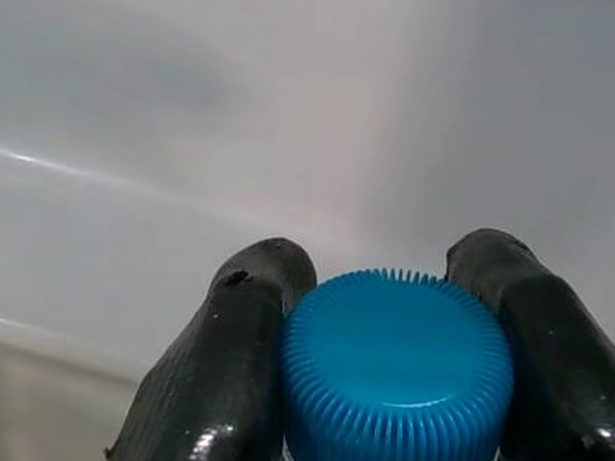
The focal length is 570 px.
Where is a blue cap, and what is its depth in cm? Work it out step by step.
Pixel: (399, 359)
Opposite edges: (287, 396), (510, 396)
Size in pixels = 510 - 287 = 223 px
Actual size ≈ 2.6 cm
Depth = focal length * actual size / size in pixels = 570 * 2.6 / 223 = 6.6 cm
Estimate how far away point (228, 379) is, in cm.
6.1
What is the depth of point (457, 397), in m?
0.064
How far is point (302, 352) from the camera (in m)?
0.068
